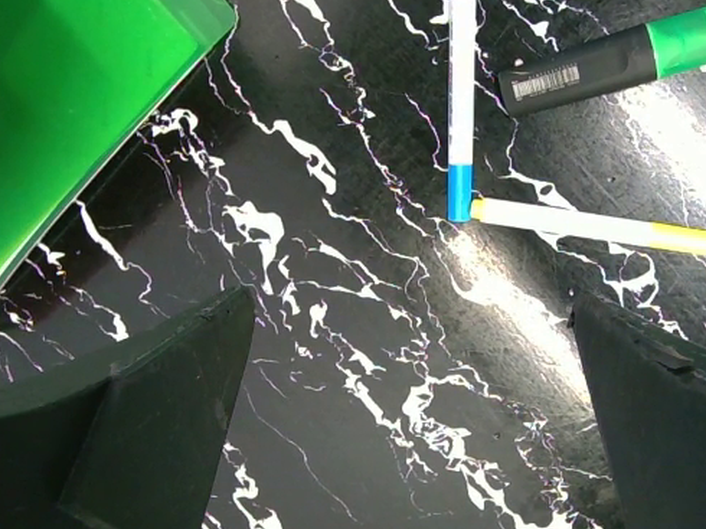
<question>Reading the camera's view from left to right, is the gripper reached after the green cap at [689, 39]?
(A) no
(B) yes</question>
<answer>(A)</answer>
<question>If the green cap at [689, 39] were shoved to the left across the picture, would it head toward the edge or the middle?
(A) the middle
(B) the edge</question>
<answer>(A)</answer>
